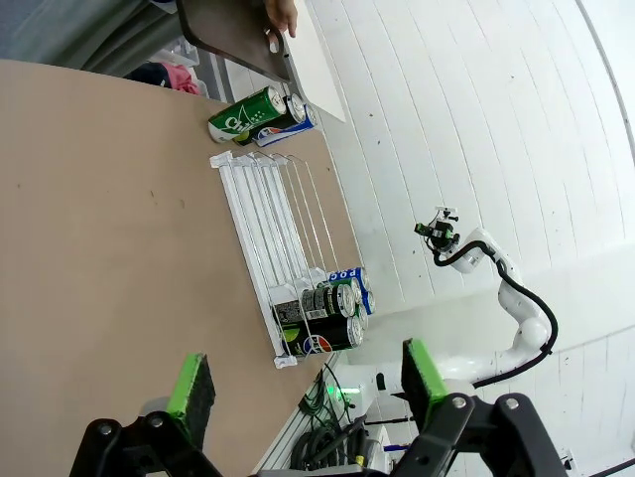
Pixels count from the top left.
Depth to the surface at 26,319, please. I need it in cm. 23.7 cm
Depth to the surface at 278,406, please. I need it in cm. 57.3 cm
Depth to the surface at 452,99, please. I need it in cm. 148.1 cm
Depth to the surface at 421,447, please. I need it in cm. 8.1 cm
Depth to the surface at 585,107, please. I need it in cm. 125.5 cm
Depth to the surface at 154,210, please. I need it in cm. 42.3 cm
